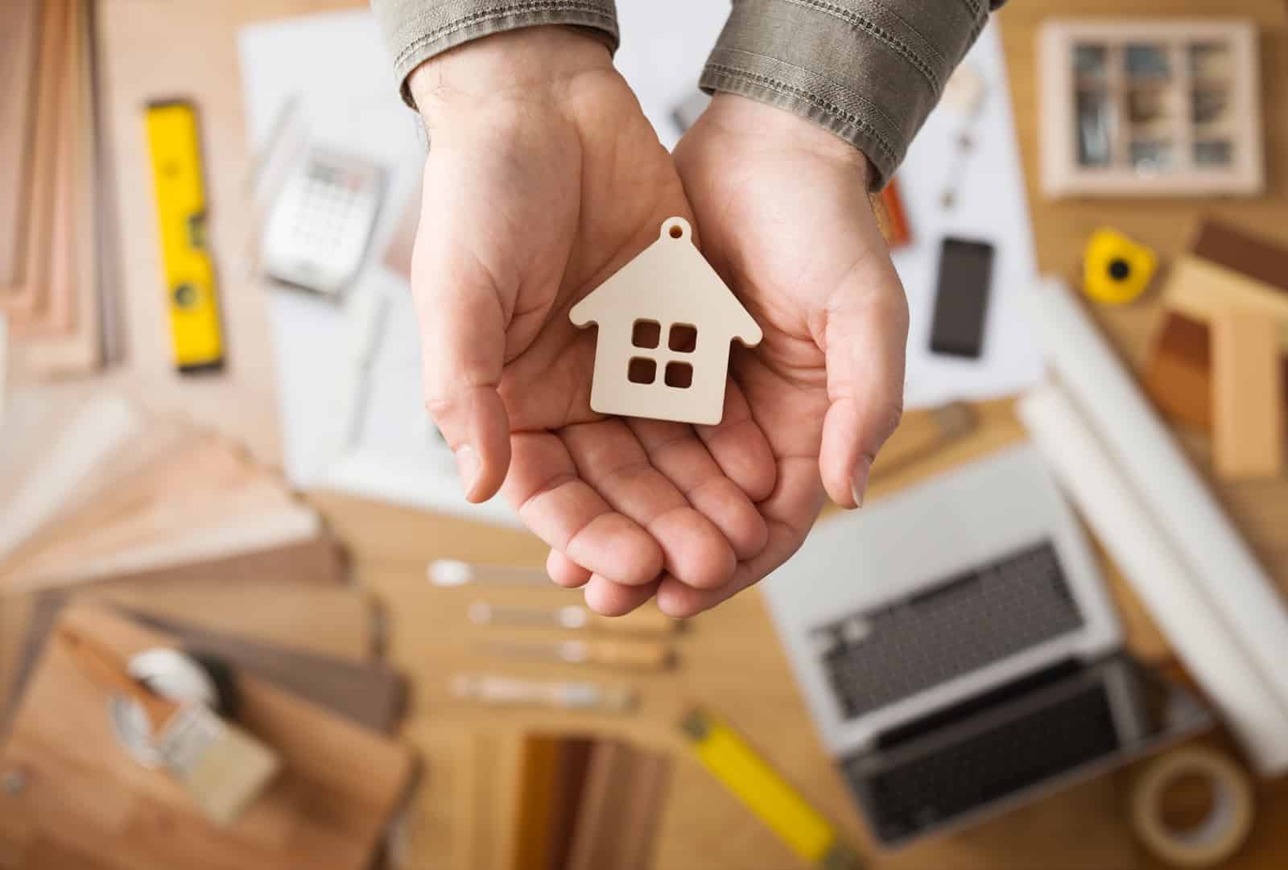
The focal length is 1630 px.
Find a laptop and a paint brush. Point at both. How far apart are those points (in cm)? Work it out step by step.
Laptop: at (966, 650), depth ≈ 137.7 cm
Paint brush: at (187, 738), depth ≈ 132.6 cm
Gap in the image plane ≈ 64.7 cm
Depth gap = 137.7 - 132.6 = 5.1 cm
Total distance = sqrt(gap in the image plane^2 + depth gap^2) = sqrt(64.7^2 + 5.1^2) = 64.9 cm
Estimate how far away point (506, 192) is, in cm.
101.3
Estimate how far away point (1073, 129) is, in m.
1.38
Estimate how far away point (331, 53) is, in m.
1.43
